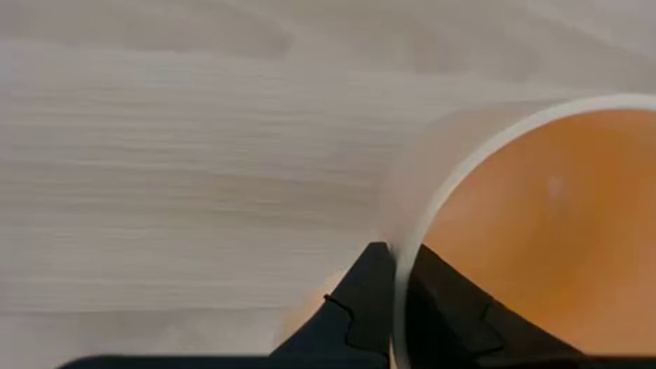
> Taking the surface at (323, 330) as the reference, how far behind it is the surface at (279, 32) in depth (cm)? Leave out the unit.
16.1
> Can you tell how far the surface at (402, 267) is from the camera (cm)? Leave out the unit.
8.7
> Distance, the surface at (314, 302) to the surface at (453, 28) (cm)? Leave out the unit.
16.2
> What's the camera depth reading for the surface at (453, 28) (cm)? Leave out the unit.
24.1
> Could you tell me how far apart the surface at (323, 330) and the surface at (402, 267) really are (cm)? Leave out the unit.
2.8
> Could you estimate how far the surface at (38, 232) is from the camera (cm)? Leave out the unit.
21.0
> depth of the surface at (314, 302)
Give it in cm. Leave out the unit.
23.5
> camera to the surface at (258, 190) distance pls
Give it in cm. Leave out the unit.
22.7
